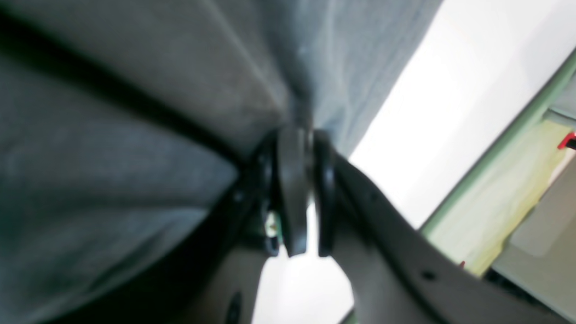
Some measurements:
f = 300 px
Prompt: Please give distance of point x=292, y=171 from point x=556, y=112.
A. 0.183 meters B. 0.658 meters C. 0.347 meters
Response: C

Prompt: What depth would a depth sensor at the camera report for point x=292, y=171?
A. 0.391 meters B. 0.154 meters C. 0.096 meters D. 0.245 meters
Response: C

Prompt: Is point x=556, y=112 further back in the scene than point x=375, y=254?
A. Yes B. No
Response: A

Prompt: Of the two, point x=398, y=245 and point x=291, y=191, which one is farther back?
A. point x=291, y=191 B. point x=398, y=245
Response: A

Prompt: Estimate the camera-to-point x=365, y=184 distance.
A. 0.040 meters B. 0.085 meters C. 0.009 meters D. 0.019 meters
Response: B

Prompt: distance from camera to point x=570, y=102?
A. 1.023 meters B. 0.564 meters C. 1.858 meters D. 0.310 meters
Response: D

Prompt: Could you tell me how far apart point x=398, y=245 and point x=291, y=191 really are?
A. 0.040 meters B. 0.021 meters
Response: A

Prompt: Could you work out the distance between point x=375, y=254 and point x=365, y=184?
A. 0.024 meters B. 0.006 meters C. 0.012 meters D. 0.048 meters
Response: A

